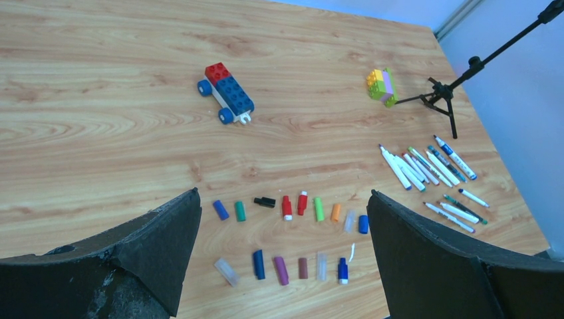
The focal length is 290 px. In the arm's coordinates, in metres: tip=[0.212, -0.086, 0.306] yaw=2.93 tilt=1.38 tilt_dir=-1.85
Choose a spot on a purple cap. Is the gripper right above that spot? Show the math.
Purple cap: at (279, 260)
Spot straight below the gripper: (212, 266)
Offset right in the picture ≈ 0.096 m
Offset up in the picture ≈ 0.011 m
Picture right, in the arm's axes = (cos(yaw), sin(yaw)) = (cos(2.93), sin(2.93)) = (-0.978, 0.210)
Picture up, in the arm's axes = (-sin(yaw), cos(yaw)) = (-0.210, -0.978)
Move = offset right · picture right + offset up · picture up = 0.096 · (-0.978, 0.210) + 0.011 · (-0.210, -0.978) = (-0.096, 0.009) m
Target = tip + move = (0.212, -0.086) + (-0.096, 0.009) = (0.116, -0.077) m
Distance to move = √((-0.096)² + 0.009²) = 0.096 m
Lined up (within 0.02 m)? 0.096 ≥ 0.02, so no
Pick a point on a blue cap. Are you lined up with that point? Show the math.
Blue cap: at (222, 212)
Spot straight below the gripper: (212, 266)
Offset right in the picture ≈ 0.005 m
Offset up in the picture ≈ 0.077 m
Picture right, in the arm's axes = (cos(yaw), sin(yaw)) = (cos(2.93), sin(2.93)) = (-0.978, 0.210)
Picture up, in the arm's axes = (-sin(yaw), cos(yaw)) = (-0.210, -0.978)
Move = offset right · picture right + offset up · picture up = 0.005 · (-0.978, 0.210) + 0.077 · (-0.210, -0.978) = (-0.021, -0.074) m
Target = tip + move = (0.212, -0.086) + (-0.021, -0.074) = (0.191, -0.160) m
Distance to move = √((-0.021)² + (-0.074)²) = 0.077 m
Lined up (within 0.02 m)? 0.077 ≥ 0.02, so no
